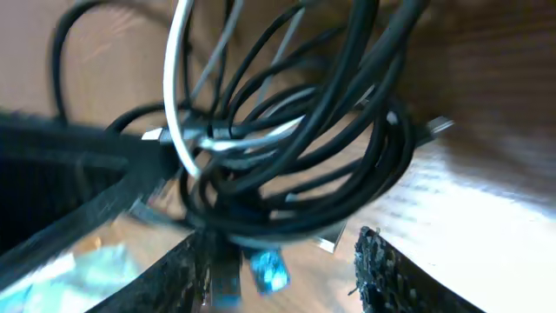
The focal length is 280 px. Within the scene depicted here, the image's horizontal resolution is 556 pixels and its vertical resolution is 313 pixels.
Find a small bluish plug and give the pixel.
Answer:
[264, 271]

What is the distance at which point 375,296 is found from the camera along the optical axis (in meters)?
0.076

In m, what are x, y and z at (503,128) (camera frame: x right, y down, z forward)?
(0.082, -0.010, 0.100)

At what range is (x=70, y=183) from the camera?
9.6cm

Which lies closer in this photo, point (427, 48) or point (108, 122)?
point (427, 48)

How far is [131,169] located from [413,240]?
12.7cm

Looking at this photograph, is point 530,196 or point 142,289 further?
point 530,196

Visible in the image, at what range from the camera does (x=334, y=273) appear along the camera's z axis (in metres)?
0.177

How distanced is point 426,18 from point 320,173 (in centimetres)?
9.6

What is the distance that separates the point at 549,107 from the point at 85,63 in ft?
2.536

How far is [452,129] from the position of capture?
0.370ft

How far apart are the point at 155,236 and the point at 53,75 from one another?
460 millimetres

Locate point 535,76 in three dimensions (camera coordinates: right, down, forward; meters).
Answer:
(0.085, -0.026, 0.092)

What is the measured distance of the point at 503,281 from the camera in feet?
0.359

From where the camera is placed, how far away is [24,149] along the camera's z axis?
3.58 inches

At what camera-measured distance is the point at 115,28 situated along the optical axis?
416 millimetres

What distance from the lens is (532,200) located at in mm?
98

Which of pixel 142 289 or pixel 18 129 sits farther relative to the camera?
pixel 18 129
